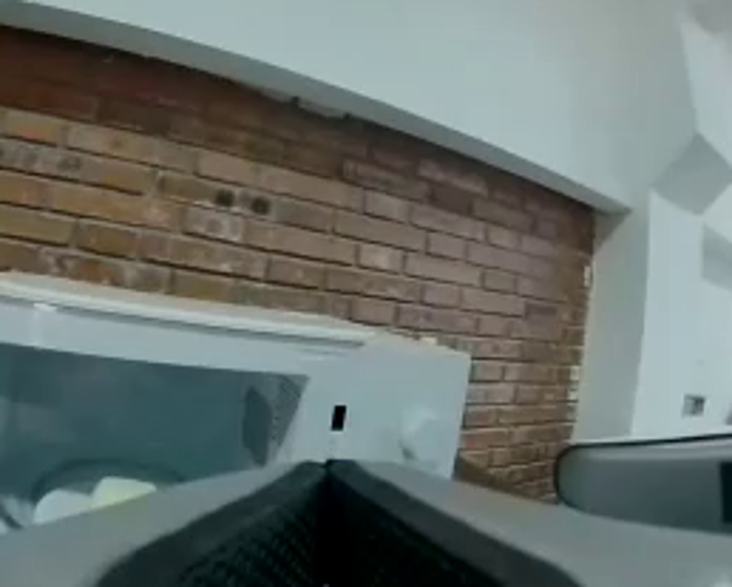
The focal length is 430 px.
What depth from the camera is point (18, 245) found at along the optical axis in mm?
603

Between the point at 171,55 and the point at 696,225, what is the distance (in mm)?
1647

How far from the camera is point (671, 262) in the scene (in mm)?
1216

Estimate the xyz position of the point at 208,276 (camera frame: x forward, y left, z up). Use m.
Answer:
(0.762, 0.292, 0.030)

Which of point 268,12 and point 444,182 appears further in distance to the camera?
point 444,182

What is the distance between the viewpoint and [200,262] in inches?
29.70

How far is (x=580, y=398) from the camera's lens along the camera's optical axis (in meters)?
1.297

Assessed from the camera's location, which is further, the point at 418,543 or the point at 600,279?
the point at 600,279

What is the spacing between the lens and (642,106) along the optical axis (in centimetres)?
118.3

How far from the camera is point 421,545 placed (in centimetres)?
7.8

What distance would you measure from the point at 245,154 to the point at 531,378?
0.968 meters

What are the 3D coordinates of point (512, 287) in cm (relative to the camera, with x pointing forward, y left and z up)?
(113.5, -39.5, 1.3)

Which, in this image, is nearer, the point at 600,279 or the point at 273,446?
the point at 273,446

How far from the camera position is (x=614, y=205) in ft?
3.898

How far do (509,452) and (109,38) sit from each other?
1.352 metres

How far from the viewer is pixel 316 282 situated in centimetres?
86.4

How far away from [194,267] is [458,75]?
0.685 m
